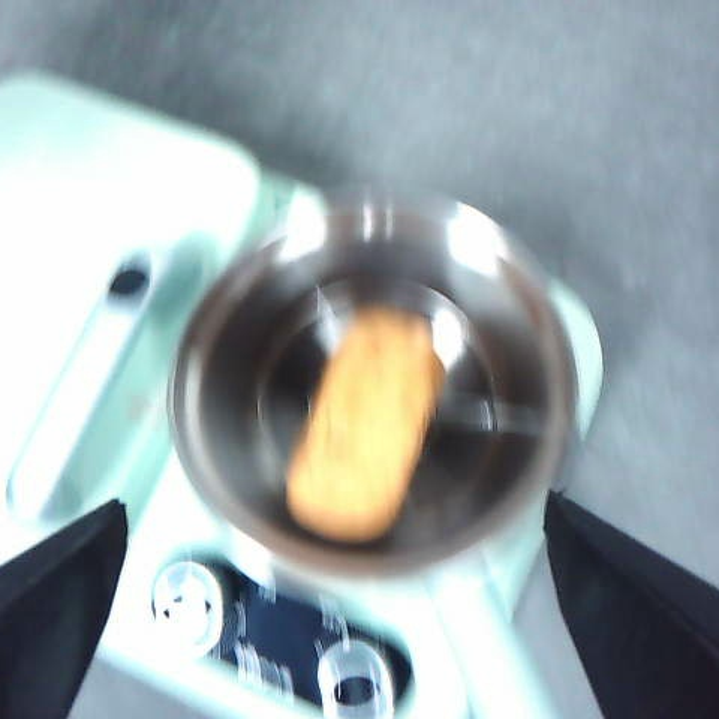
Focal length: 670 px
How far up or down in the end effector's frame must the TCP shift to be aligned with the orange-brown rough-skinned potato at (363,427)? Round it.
4 centimeters down
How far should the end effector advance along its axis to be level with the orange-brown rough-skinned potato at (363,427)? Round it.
About 12 centimeters
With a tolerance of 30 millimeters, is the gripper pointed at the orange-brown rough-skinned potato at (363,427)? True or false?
False
